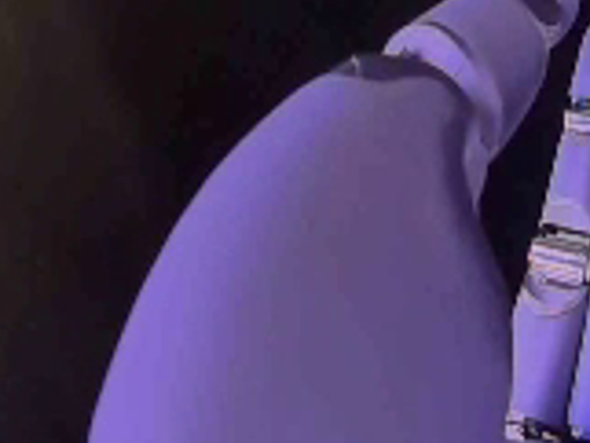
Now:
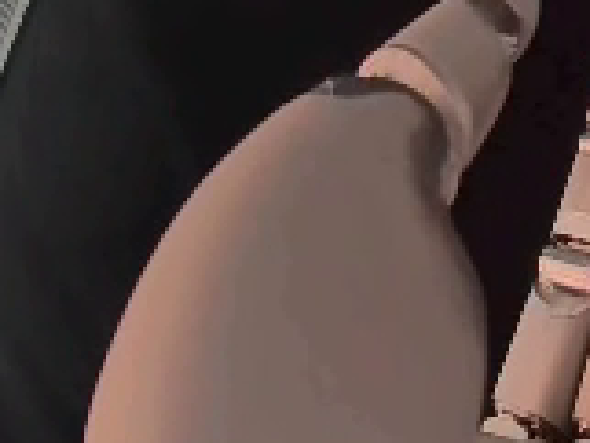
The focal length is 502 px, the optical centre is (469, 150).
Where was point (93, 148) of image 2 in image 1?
[40, 153]
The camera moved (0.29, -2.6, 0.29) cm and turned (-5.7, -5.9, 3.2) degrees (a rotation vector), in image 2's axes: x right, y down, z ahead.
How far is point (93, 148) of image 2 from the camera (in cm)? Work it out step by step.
In image 1: (40, 153)
Lens distortion: too large to triangulate
Depth ≈ 83.5 cm
